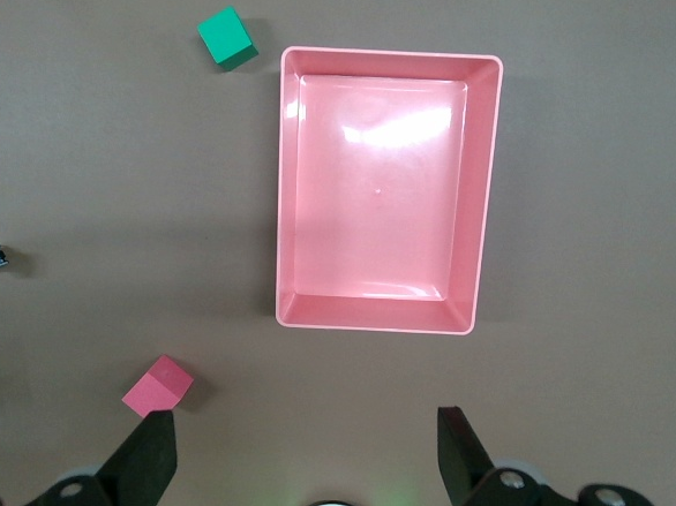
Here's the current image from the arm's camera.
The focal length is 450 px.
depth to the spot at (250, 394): 26 in
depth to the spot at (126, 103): 23 in
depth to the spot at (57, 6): 22 in
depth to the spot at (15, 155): 24 in
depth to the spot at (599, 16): 22 in
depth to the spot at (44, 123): 23 in
